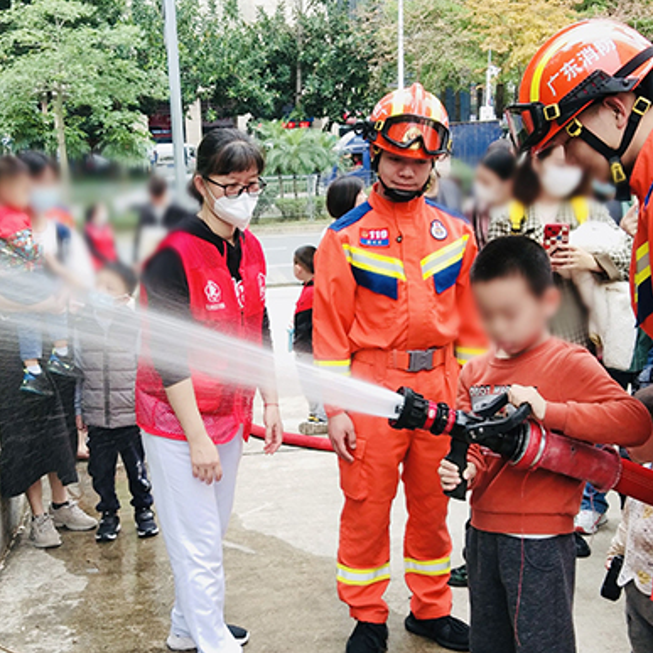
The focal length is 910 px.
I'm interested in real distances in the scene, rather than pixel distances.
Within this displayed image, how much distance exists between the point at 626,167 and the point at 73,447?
11.2ft

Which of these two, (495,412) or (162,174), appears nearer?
(162,174)

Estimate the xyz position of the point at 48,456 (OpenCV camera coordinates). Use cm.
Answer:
(-141, 66, 449)

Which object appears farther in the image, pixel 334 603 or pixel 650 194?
pixel 334 603

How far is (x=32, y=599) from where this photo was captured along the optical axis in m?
3.89

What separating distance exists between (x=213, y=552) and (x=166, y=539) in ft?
0.60

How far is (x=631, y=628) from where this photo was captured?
290 cm

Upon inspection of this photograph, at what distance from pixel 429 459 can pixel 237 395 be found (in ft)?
2.56

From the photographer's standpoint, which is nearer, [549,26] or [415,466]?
[415,466]

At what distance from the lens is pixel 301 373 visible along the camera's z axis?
11.5 feet

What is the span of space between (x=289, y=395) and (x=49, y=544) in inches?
118

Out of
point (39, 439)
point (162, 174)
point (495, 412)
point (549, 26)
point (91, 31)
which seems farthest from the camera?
point (549, 26)

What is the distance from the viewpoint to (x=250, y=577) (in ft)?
13.4

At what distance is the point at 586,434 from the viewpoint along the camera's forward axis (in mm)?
2358

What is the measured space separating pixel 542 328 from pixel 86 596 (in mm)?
2521

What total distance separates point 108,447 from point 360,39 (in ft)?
90.0

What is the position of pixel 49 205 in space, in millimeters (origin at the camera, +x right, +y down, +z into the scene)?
(-530, -232, 1728)

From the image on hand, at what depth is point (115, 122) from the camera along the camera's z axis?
2092 millimetres

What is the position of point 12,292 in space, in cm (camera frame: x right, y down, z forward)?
(-131, -14, 373)

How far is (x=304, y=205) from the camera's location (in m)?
23.8

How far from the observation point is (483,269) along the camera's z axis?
237 centimetres

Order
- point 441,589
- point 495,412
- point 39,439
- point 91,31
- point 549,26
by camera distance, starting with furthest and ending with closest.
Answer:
point 549,26 → point 39,439 → point 441,589 → point 91,31 → point 495,412

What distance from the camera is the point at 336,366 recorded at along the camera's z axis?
3.30 metres
